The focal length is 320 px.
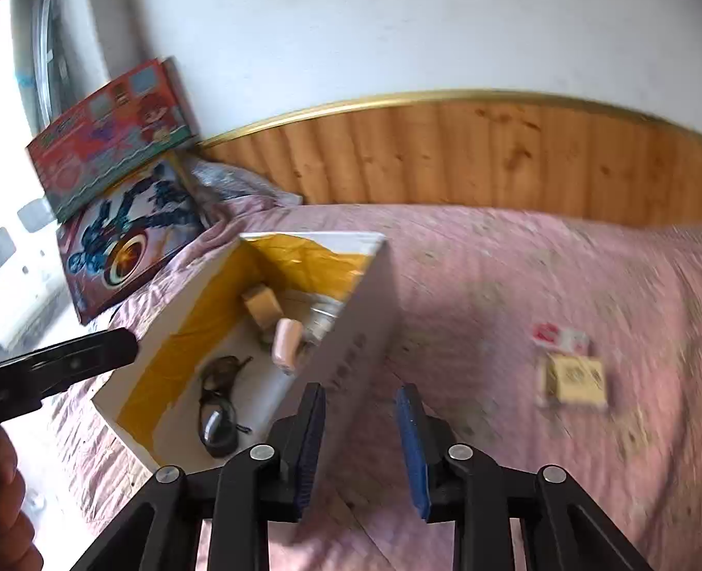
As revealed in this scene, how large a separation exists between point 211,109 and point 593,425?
3.261 ft

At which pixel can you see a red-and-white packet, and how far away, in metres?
(558,337), 0.294 metres

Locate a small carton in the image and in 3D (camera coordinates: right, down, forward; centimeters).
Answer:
(260, 303), at (-12.1, 2.3, 41.5)

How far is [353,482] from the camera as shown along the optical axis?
0.248 metres

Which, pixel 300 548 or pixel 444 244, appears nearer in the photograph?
pixel 300 548

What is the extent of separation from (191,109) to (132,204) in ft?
1.031

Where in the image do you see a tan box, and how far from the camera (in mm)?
(574, 381), 240 mm

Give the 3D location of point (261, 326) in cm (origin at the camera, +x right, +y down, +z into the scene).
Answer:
(-12.3, 5.5, 42.5)

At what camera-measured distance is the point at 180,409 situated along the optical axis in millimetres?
348

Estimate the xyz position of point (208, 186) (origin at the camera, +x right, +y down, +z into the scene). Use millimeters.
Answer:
(-380, -271, 764)

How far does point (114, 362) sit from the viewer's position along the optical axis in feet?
0.397

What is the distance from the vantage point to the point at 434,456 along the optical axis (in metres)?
0.072

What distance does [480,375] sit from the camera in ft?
1.000

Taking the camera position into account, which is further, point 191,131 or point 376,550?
point 191,131

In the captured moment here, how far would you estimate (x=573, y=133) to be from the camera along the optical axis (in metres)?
0.396

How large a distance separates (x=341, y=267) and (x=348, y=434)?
0.643ft

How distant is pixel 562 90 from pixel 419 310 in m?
0.444

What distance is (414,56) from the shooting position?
1.471 ft

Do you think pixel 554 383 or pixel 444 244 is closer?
pixel 554 383

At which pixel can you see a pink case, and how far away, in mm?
(289, 345), 364 mm

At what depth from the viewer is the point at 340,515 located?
8.83 inches
